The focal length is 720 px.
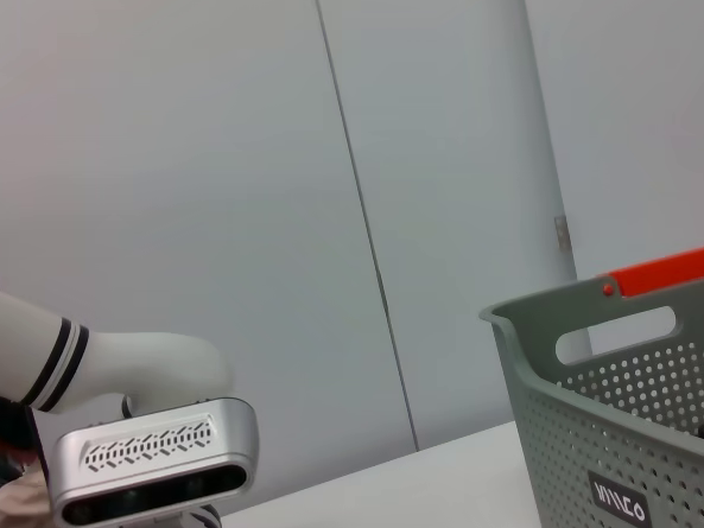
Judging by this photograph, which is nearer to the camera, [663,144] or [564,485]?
[564,485]

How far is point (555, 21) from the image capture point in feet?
2.735

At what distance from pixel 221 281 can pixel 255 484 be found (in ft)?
0.780

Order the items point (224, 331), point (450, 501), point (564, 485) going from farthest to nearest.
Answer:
1. point (224, 331)
2. point (450, 501)
3. point (564, 485)

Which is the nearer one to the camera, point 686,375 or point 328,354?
point 686,375

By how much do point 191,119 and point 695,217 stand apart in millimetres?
534

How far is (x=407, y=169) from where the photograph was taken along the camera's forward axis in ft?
2.847

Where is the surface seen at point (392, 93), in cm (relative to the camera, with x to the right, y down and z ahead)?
(4.8, -20.4, 85.8)

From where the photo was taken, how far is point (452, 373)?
0.893 meters

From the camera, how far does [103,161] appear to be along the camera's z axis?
0.783 m

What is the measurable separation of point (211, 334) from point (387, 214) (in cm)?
24.9

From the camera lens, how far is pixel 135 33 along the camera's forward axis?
78.4 cm

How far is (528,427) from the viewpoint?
499mm

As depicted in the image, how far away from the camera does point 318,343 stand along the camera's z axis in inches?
33.46

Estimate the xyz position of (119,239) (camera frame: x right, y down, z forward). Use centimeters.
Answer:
(-25.2, -2.7, 79.1)

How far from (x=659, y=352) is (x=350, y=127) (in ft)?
1.409

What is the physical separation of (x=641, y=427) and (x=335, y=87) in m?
0.590

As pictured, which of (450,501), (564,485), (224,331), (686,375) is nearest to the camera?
(564,485)

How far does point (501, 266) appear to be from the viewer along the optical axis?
90.3 centimetres

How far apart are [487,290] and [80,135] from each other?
504mm

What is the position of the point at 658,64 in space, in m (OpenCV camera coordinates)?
(0.302, -0.197, 0.707)

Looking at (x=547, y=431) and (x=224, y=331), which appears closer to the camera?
(x=547, y=431)

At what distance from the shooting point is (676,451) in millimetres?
329
